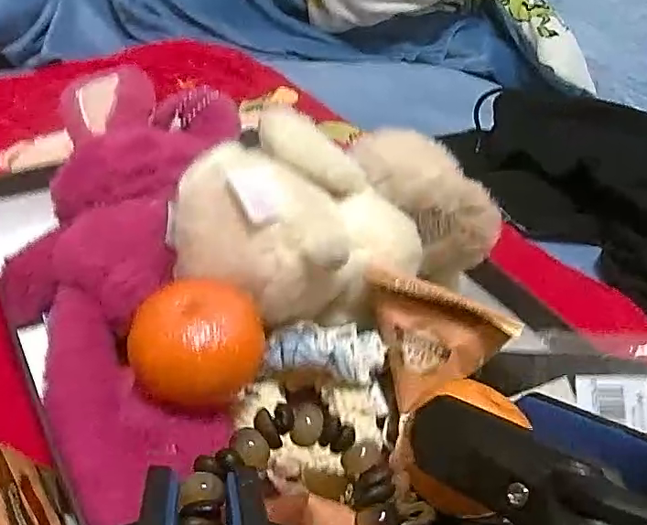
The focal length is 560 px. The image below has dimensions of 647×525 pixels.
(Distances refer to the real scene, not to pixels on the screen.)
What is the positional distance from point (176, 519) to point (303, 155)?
13.1cm

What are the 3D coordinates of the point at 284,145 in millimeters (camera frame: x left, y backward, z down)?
(12, -186, -39)

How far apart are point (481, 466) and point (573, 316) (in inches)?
8.82

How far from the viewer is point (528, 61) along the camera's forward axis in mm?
847

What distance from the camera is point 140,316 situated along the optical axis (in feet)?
0.500

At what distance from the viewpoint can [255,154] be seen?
0.597 ft

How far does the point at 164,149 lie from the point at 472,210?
127mm

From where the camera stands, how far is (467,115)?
65.2cm

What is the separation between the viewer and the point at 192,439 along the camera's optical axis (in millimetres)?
149

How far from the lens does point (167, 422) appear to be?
0.493 ft

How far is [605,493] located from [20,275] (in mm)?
221

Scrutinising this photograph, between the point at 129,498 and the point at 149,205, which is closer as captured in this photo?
the point at 129,498

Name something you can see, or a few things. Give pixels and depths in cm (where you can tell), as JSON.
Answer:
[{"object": "black tray", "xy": [5, 249]}, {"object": "pink plush", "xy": [105, 230], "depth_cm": 19.8}, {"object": "brown bead bracelet", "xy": [300, 433]}]

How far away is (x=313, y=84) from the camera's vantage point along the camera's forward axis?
0.649m

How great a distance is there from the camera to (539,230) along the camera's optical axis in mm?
398

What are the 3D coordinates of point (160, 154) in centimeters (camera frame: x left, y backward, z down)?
(6.5, -22.1, -4.6)

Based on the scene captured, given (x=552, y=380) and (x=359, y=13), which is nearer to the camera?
(x=552, y=380)

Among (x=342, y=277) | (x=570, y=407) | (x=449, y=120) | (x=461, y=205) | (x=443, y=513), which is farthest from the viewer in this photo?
(x=449, y=120)
